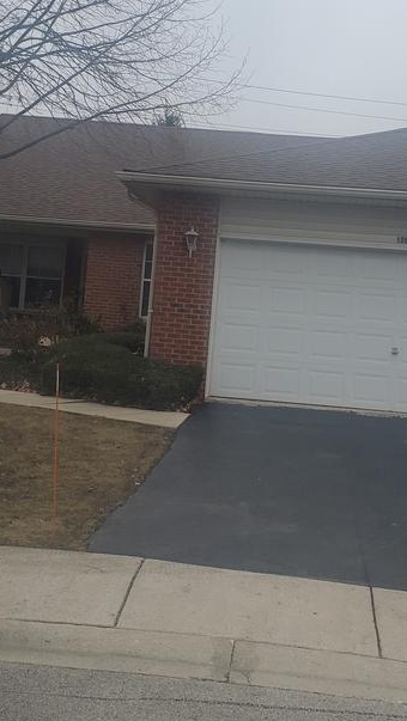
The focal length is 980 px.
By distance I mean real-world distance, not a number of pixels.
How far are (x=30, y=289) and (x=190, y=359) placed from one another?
27.6ft

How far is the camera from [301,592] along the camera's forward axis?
660cm

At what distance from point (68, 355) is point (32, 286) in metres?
7.86

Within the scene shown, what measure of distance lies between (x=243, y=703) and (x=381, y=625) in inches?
56.0

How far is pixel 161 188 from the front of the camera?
43.1ft

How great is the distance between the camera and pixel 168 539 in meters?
7.52

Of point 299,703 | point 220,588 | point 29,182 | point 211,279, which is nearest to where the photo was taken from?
point 299,703

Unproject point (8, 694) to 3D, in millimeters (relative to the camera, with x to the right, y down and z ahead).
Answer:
(-974, 1671, 4985)

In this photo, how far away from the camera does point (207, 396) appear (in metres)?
13.4

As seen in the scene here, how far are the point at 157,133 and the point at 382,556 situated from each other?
978cm

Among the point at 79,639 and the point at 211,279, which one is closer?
the point at 79,639

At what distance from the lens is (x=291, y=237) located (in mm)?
13140

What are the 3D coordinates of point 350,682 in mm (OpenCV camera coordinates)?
(800, 1753, 5386)

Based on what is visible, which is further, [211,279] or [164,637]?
[211,279]

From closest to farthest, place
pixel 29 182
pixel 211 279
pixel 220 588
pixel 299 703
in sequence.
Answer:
pixel 299 703 → pixel 220 588 → pixel 211 279 → pixel 29 182

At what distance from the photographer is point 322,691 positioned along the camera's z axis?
5.25 m

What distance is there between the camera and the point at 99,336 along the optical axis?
15484mm

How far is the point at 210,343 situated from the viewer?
1336 cm

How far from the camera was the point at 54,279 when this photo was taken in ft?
68.6

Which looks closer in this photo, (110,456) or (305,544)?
(305,544)

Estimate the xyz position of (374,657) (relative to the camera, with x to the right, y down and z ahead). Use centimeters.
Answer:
(98, 171, 568)

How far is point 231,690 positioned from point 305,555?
2262mm

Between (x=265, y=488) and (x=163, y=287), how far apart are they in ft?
16.4
